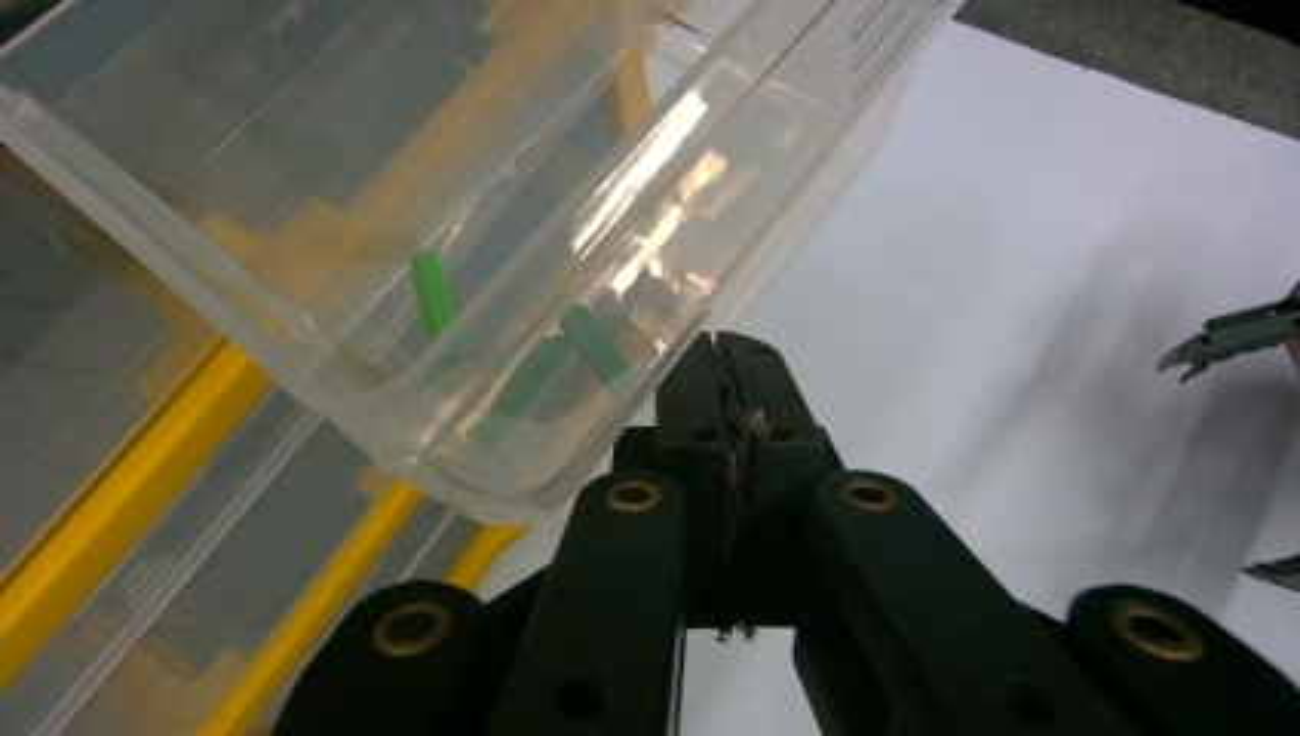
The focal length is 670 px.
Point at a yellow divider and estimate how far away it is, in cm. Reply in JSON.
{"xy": [84, 544], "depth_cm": 13.5}
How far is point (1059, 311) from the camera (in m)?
0.358
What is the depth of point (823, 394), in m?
0.354
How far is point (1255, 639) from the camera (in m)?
0.294
